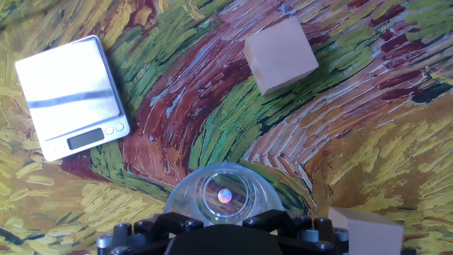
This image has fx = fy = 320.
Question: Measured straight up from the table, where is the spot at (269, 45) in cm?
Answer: 6 centimeters

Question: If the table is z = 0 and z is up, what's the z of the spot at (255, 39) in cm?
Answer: 6 centimeters

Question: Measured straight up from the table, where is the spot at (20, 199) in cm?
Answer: 0 centimeters

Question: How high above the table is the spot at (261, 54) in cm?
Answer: 6 centimeters

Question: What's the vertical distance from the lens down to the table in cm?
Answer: 39 centimeters

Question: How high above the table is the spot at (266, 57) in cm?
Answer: 6 centimeters

